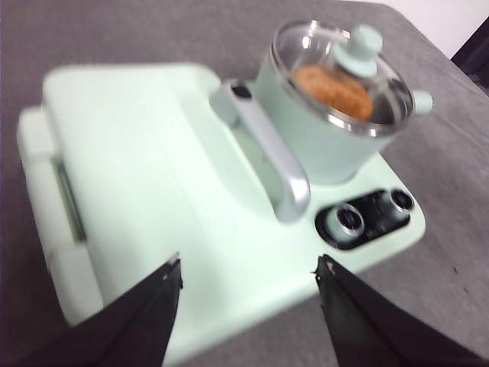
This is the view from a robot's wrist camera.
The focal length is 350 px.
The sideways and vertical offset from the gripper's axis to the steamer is 5.0 cm to the right and 0.3 cm up.
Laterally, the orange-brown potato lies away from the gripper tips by 7.9 cm to the right.
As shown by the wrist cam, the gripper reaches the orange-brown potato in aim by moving up.
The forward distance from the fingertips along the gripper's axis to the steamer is 20.7 cm.
